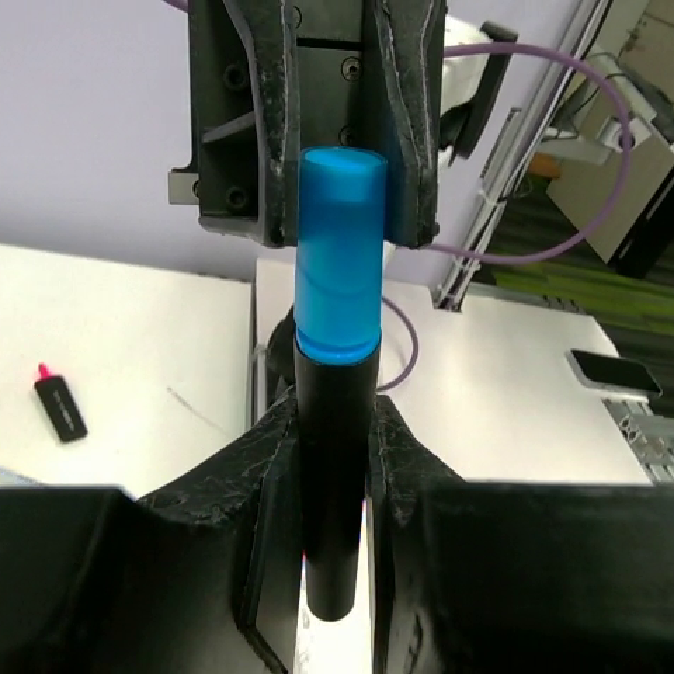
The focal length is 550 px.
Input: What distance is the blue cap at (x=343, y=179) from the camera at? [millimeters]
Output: 89 millimeters.
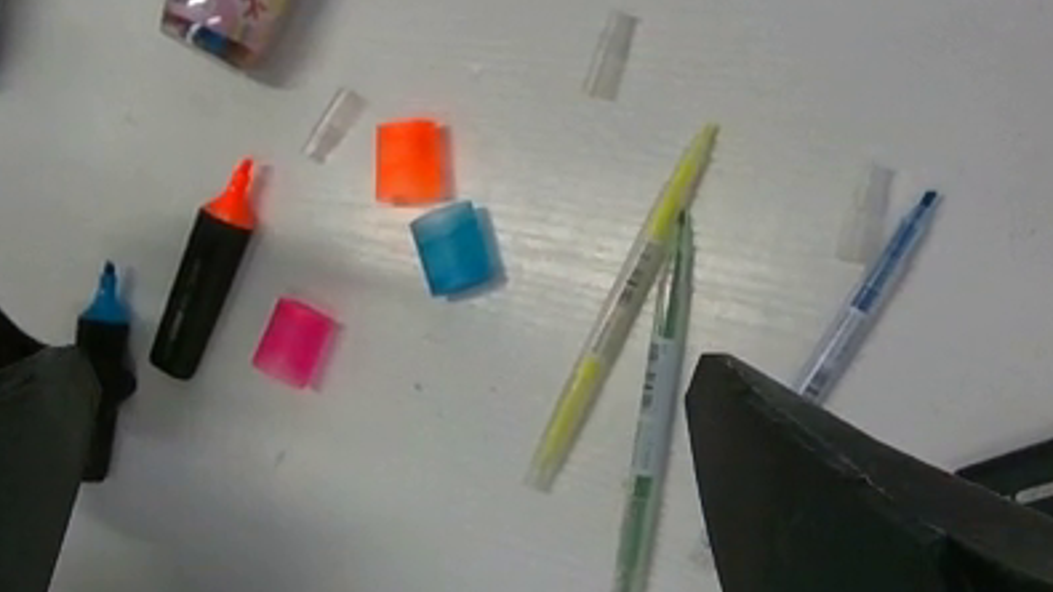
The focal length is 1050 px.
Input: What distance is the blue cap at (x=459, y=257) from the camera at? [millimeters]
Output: 400 millimeters.
